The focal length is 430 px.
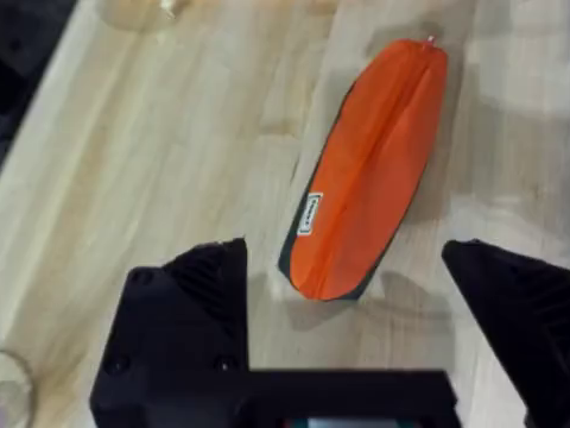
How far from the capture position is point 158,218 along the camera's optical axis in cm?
41.9

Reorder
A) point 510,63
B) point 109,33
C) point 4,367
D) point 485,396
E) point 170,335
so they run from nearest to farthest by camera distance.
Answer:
point 170,335 → point 485,396 → point 4,367 → point 510,63 → point 109,33

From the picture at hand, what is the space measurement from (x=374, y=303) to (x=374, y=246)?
0.196ft

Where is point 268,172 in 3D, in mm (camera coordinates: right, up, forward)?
(-16, 40, 424)

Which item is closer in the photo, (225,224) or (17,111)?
(225,224)

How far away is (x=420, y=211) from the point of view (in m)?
0.40

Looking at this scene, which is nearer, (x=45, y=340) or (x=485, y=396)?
(x=485, y=396)

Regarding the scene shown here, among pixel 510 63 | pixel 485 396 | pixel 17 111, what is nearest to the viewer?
pixel 485 396

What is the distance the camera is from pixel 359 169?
12.83 inches

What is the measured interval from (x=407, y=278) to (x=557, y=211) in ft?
0.46

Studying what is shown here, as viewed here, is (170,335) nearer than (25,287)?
Yes

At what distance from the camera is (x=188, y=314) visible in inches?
4.75

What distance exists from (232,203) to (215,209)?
0.057ft

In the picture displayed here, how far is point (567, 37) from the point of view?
439mm

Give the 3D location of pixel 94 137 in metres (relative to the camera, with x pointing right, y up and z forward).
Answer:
(-0.207, 0.083, 0.455)

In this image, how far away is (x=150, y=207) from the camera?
0.42 meters

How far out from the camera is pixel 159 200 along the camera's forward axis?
0.42m

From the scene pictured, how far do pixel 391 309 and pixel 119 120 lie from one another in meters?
0.34

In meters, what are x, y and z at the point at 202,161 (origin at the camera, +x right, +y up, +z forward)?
(-0.084, 0.054, 0.434)

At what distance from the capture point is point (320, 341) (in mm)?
372

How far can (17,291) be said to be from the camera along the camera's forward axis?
0.41 meters

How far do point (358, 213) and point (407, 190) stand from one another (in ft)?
0.22

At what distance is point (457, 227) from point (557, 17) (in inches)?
9.38
